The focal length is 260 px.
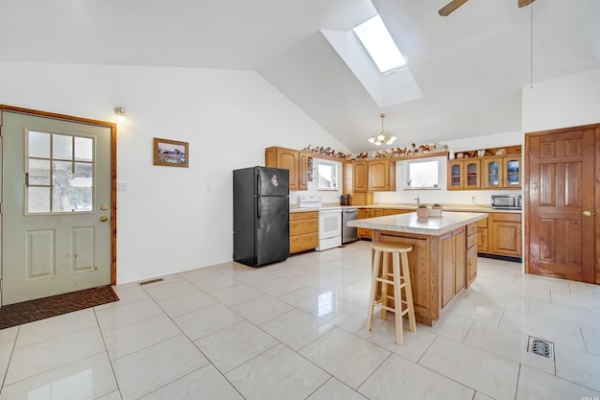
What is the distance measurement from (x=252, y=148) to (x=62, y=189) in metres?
2.73

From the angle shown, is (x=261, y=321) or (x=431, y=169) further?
(x=431, y=169)

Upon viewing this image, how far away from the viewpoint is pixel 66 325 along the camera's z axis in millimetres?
2291

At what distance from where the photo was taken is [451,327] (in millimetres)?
2227

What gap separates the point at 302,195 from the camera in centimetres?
583

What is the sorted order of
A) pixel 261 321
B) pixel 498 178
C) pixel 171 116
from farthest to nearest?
pixel 498 178 → pixel 171 116 → pixel 261 321

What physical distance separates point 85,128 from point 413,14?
13.8ft

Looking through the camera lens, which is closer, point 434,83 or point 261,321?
point 261,321

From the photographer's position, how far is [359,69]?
4328 mm

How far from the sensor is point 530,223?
12.2 feet

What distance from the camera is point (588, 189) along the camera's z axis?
331 centimetres

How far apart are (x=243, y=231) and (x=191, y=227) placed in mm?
804

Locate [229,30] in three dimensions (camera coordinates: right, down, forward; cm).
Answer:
(-85, -207, 313)

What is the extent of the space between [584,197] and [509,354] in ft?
9.54

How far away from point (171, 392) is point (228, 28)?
356 cm

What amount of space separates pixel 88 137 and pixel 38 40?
40.2 inches

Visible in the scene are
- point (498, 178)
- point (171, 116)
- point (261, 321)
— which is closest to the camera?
point (261, 321)

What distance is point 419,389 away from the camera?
1505mm

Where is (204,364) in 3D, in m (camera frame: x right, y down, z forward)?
(-0.67, 1.14, 1.76)

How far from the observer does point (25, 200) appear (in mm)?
2747

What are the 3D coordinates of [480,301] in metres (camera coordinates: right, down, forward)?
(1.95, 1.10, 2.77)

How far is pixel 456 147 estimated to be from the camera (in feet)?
18.0
